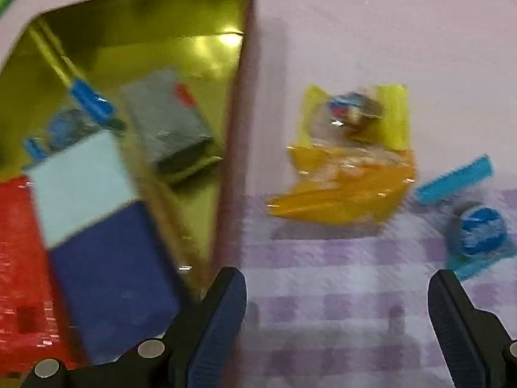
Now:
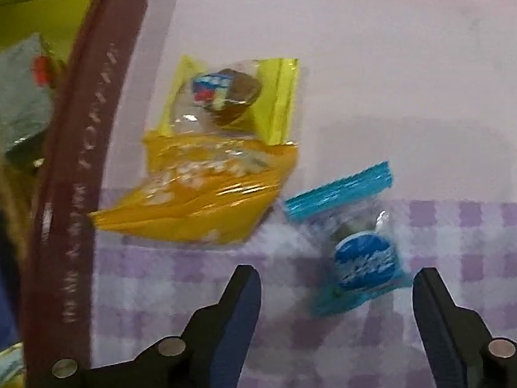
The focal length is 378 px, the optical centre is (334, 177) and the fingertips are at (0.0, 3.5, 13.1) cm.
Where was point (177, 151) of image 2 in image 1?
[325, 155]
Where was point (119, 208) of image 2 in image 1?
[293, 194]
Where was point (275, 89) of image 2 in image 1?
[393, 108]
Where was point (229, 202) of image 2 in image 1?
[379, 189]
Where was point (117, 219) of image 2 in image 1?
[292, 204]
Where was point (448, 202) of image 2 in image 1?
out of view
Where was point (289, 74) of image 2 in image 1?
[402, 96]
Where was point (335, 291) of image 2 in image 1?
[462, 256]
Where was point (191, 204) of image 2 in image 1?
[352, 189]
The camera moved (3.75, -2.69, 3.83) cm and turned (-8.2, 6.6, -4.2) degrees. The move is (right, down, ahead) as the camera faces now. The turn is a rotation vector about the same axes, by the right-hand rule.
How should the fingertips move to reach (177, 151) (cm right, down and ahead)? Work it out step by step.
Same point in image 1: (325, 155)
Lens distortion: too large to triangulate
Depth ≈ 13.6 cm
Right of the camera ≈ -6.0 cm
Down from the camera ≈ -1.0 cm
From the fingertips = (right, down, depth) − fingertips = (-6.0, -1.0, 13.6) − (0.0, 3.5, 13.1) = (-6.0, -4.5, 0.5) cm
Between the fingers? no
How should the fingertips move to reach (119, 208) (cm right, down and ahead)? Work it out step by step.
Same point in image 1: (293, 194)
Lens distortion: too large to triangulate
Depth ≈ 11.5 cm
Right of the camera ≈ -7.4 cm
Down from the camera ≈ 1.1 cm
From the fingertips = (right, down, depth) − fingertips = (-7.4, 1.1, 11.5) − (0.0, 3.5, 13.1) = (-7.4, -2.4, -1.6) cm
Between the fingers? no
